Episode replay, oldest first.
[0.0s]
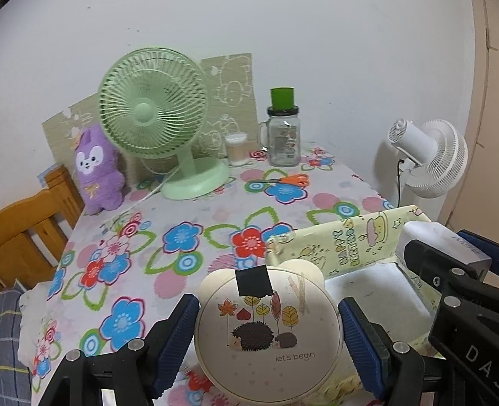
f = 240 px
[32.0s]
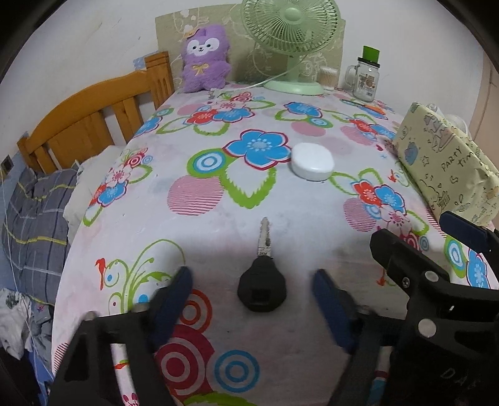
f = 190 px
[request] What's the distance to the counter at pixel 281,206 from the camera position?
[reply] 165 mm
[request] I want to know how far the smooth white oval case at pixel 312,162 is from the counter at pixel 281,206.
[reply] 59 mm
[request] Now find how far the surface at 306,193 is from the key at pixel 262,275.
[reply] 92 mm
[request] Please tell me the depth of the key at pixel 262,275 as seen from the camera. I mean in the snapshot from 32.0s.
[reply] 121 mm
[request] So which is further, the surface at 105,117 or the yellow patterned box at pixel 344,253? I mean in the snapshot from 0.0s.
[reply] The surface at 105,117
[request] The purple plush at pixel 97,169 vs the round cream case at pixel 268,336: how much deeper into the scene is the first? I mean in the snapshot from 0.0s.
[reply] 377 mm
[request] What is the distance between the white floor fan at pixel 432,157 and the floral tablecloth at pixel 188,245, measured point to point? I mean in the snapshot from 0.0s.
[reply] 736 mm
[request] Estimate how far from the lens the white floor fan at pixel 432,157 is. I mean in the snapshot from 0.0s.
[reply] 567 mm
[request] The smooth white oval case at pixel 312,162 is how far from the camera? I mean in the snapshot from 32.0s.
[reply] 178 mm
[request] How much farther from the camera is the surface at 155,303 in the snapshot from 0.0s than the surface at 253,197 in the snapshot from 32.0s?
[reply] 116 mm
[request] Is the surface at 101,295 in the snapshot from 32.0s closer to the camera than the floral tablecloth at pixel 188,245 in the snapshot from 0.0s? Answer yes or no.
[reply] Yes
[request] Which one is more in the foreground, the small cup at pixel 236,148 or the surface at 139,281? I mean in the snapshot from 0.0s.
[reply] The surface at 139,281
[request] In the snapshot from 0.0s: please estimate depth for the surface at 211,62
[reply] 510 mm
